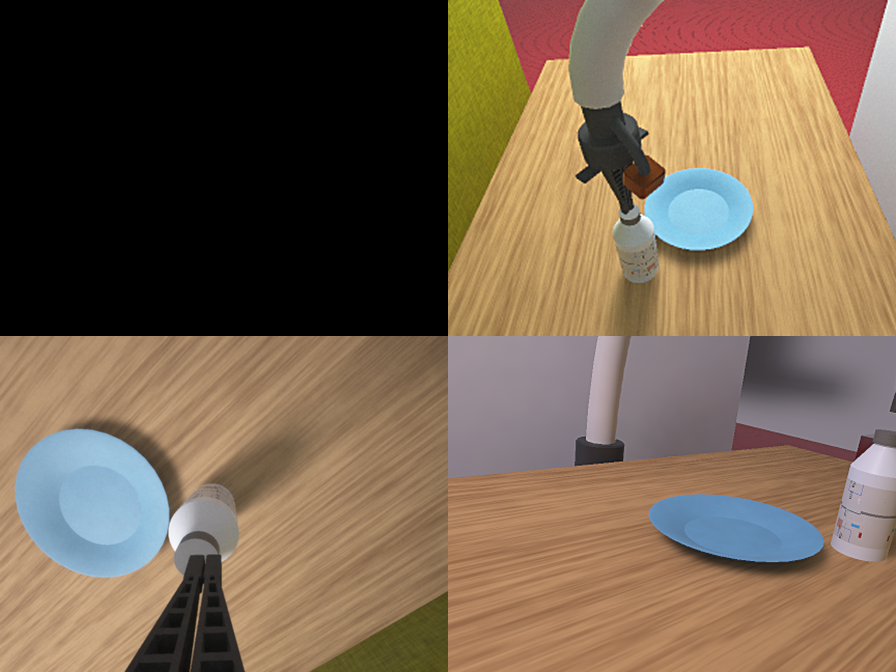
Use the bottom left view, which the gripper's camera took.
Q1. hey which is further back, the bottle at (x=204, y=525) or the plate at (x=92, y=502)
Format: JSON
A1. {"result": "plate"}

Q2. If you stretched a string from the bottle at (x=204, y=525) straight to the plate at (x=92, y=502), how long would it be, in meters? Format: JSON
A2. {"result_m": 0.199}

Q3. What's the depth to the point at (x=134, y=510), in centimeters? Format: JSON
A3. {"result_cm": 26.1}

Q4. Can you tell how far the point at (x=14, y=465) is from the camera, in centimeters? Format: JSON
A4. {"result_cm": 25.3}

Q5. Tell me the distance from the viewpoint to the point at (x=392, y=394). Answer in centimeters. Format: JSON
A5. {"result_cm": 22.5}

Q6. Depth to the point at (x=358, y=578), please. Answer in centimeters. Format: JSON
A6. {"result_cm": 28.5}

